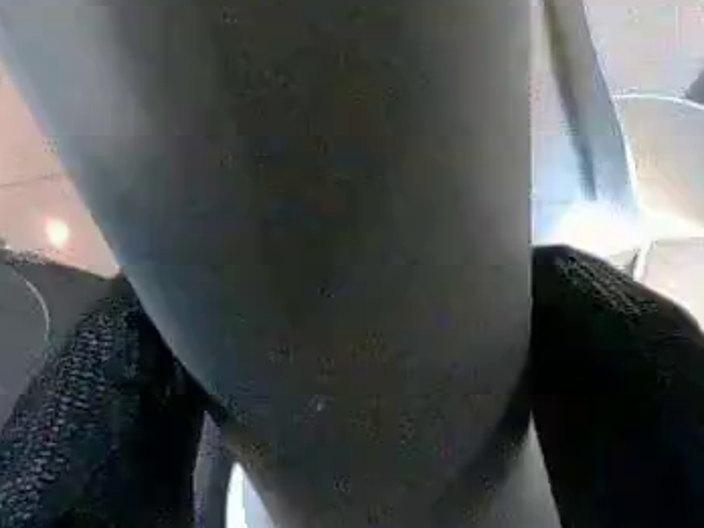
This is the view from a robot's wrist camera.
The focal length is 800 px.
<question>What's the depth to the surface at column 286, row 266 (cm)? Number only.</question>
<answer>6.4</answer>
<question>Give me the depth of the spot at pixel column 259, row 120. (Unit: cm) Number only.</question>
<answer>5.4</answer>
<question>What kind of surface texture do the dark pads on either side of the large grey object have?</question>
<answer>Bumpy, ridged texture</answer>
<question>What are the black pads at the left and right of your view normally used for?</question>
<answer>Gripping objects</answer>
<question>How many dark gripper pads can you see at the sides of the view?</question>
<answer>There are two dark gripper pads.</answer>
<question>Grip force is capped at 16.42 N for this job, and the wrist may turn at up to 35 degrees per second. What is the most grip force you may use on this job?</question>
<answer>16.42 N</answer>
